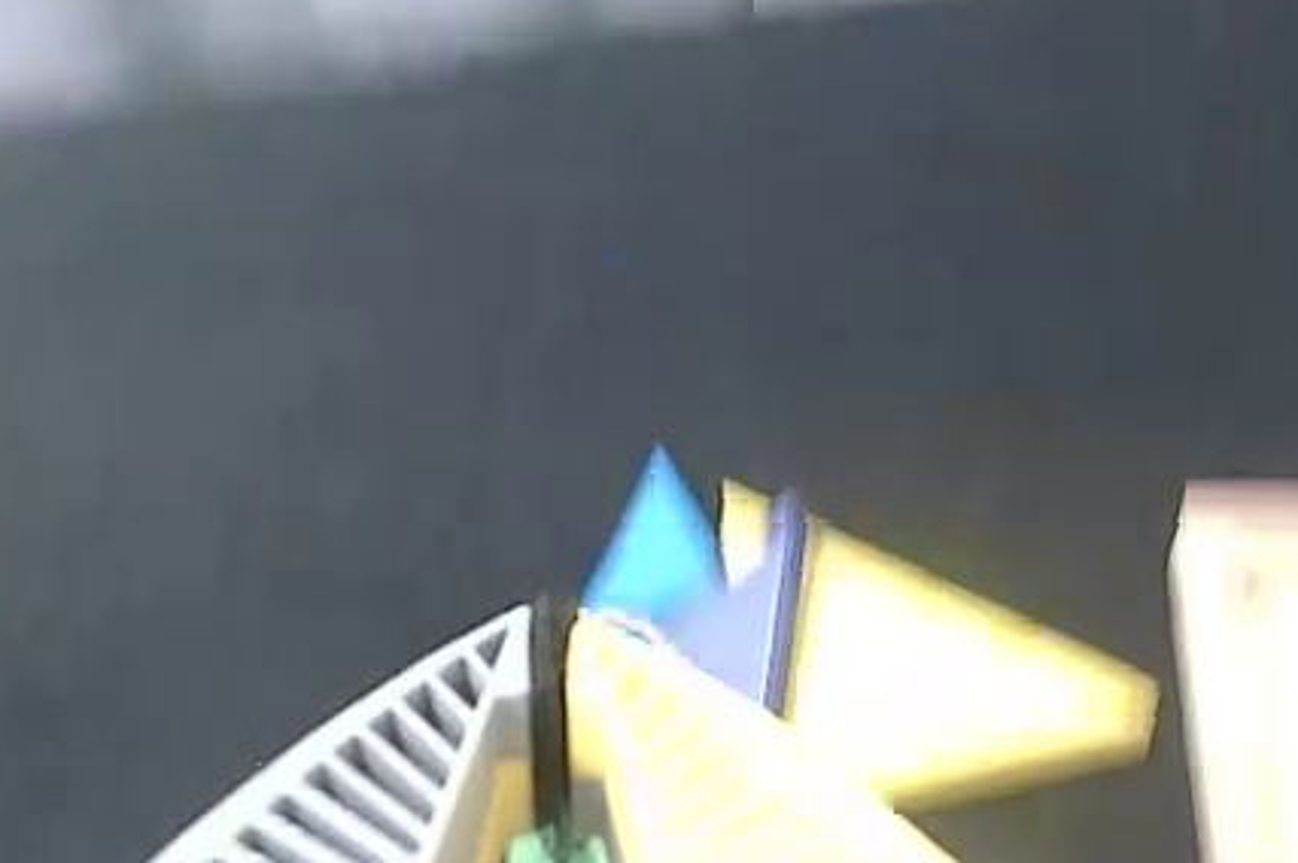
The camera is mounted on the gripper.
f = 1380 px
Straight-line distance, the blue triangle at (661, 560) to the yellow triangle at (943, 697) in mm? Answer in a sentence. The distance is about 66 mm.
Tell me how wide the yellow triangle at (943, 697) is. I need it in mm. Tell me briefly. The yellow triangle at (943, 697): about 58 mm.
